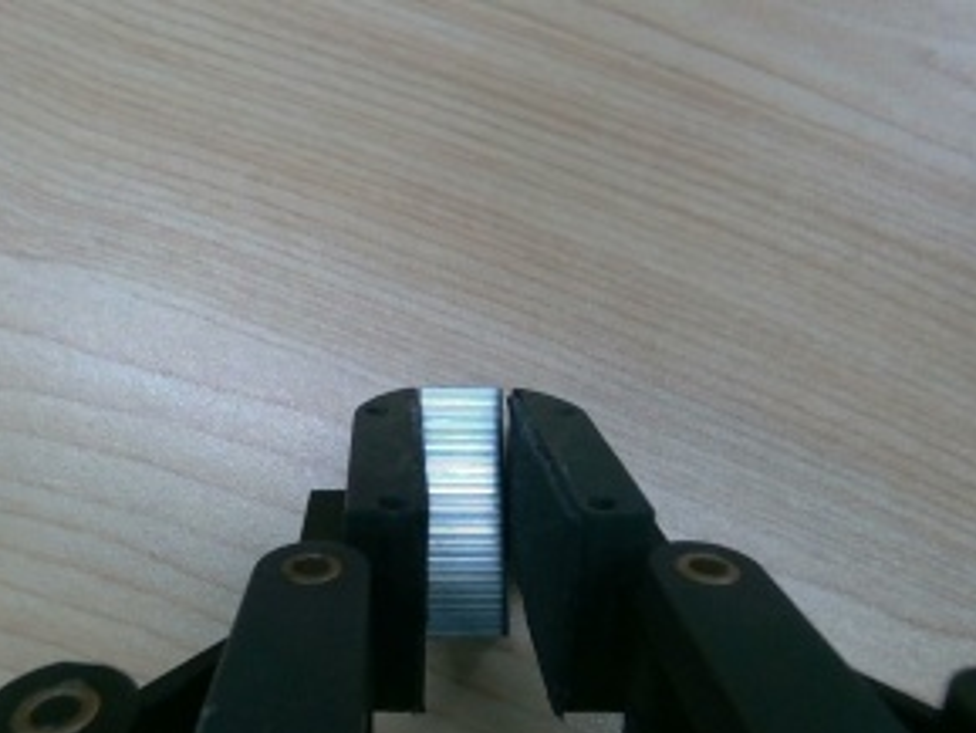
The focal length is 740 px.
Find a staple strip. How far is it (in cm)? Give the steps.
Location: (464, 515)
Endpoints: (460, 390), (465, 636)
Span in pixels = sqrt((465 - 460)^2 + (636 - 390)^2) = 246 px
Real span: about 3.1 cm
Depth = focal length * real span / span in pixels = 740 * 3.1 / 246 = 9.3 cm
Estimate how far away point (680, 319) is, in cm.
12.1
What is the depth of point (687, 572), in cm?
6.9
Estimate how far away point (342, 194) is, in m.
0.129
